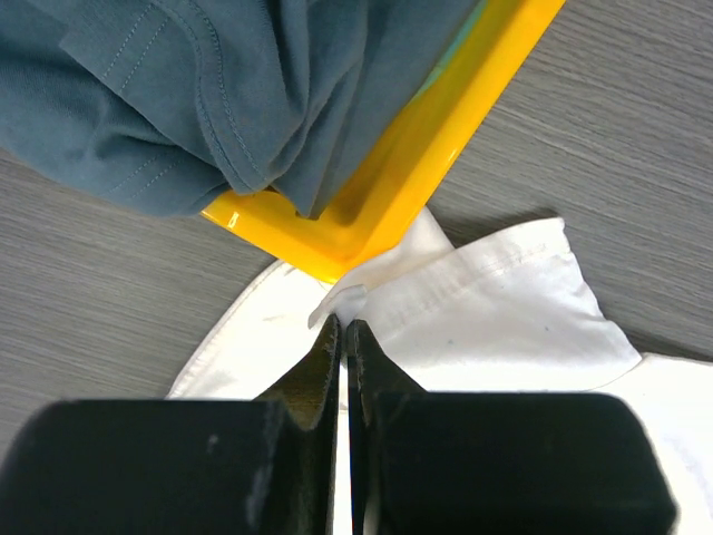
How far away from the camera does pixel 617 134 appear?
0.219 meters

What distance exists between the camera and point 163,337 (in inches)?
10.67

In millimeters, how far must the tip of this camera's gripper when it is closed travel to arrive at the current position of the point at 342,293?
18

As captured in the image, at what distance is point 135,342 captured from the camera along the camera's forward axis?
27.3 centimetres

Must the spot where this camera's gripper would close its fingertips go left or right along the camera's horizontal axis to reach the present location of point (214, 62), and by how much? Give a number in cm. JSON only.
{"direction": "left", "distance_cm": 4.1}

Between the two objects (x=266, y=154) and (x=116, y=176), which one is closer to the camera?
(x=266, y=154)

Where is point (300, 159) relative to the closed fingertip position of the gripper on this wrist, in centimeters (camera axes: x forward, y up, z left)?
(1.6, 6.0, 1.8)

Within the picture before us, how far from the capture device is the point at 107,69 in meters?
0.150

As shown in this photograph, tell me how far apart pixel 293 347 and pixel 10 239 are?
6.78 inches

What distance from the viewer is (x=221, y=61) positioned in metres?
0.134

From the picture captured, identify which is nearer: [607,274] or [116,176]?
[116,176]

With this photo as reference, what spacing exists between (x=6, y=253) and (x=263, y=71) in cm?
21.7

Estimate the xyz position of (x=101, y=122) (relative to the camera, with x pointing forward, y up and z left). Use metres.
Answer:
(0.157, 0.054, 0.093)

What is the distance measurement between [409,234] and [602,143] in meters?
0.109

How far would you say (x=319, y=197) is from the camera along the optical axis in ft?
0.620

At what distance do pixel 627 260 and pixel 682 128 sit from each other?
0.073 m

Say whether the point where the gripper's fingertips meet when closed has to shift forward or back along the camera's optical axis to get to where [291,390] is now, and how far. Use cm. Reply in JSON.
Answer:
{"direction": "back", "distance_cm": 6.7}

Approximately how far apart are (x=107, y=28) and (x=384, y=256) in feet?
0.417

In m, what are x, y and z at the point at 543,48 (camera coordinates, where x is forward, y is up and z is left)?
(0.204, 0.104, -0.087)

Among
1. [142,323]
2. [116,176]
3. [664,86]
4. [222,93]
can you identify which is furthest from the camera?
[142,323]

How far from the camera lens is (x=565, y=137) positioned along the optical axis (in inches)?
8.67

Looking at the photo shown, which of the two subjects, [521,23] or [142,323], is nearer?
[521,23]

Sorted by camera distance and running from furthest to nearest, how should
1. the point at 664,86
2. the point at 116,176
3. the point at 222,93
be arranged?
the point at 664,86, the point at 116,176, the point at 222,93

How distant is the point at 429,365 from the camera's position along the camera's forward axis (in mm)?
241

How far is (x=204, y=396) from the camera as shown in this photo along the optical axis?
28.4 cm

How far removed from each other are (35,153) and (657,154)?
28.3cm

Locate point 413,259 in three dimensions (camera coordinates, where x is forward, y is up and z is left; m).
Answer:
(0.228, 0.006, -0.029)
